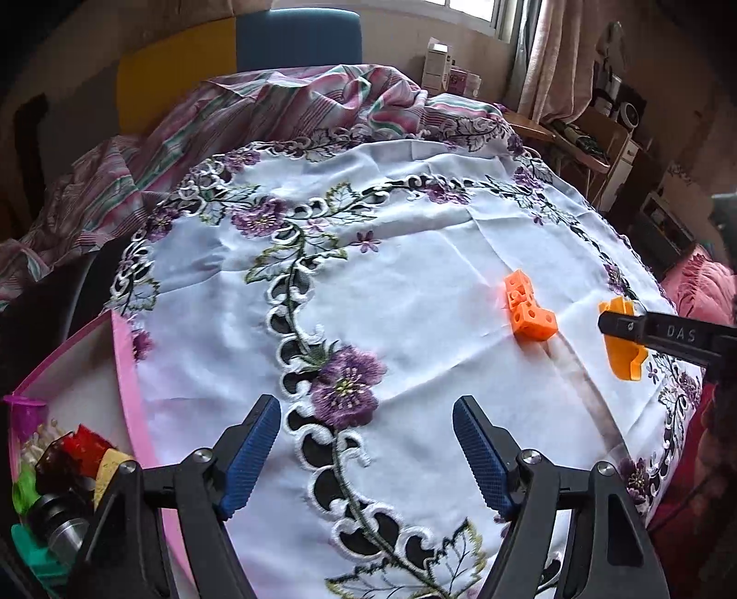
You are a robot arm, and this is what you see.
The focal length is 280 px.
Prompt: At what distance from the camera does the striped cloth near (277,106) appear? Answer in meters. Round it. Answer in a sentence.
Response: In camera coordinates, the striped cloth near (277,106) has a depth of 0.36 m.

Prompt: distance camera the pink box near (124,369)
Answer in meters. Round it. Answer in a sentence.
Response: The pink box near (124,369) sits 0.14 m from the camera.

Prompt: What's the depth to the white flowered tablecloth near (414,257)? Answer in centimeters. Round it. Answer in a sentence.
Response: The white flowered tablecloth near (414,257) lies at roughly 26 cm from the camera.

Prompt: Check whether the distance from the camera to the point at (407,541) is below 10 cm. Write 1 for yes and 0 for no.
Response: 0

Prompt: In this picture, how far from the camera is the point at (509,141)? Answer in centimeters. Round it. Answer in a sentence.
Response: From the viewpoint of this photo, the point at (509,141) is 41 cm away.

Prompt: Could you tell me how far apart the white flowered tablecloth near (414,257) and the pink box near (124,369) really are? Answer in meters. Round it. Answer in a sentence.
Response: The segment joining the white flowered tablecloth near (414,257) and the pink box near (124,369) has a length of 0.26 m.

